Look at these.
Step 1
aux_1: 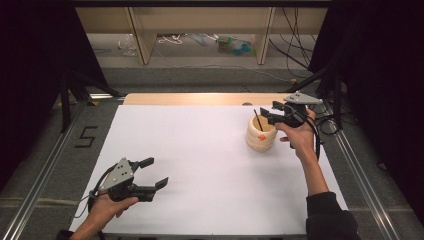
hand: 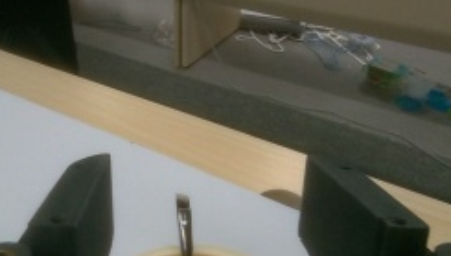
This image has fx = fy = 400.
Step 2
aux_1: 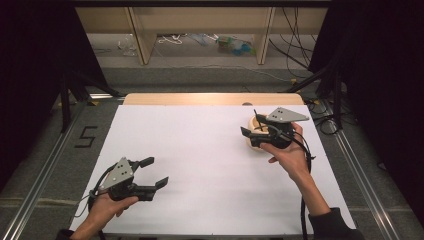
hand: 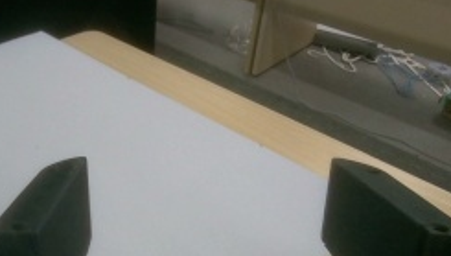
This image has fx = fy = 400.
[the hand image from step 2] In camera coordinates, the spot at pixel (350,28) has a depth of 1.7 metres.
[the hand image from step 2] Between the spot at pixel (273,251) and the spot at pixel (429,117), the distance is 1.9 metres.
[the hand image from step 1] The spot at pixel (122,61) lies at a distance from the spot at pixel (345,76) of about 1.1 metres.
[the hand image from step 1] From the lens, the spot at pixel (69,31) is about 1.4 metres away.
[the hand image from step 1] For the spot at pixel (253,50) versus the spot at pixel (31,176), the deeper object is the spot at pixel (253,50).
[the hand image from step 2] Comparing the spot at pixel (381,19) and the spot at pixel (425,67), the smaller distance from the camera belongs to the spot at pixel (381,19).
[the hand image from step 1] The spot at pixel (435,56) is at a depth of 2.1 metres.
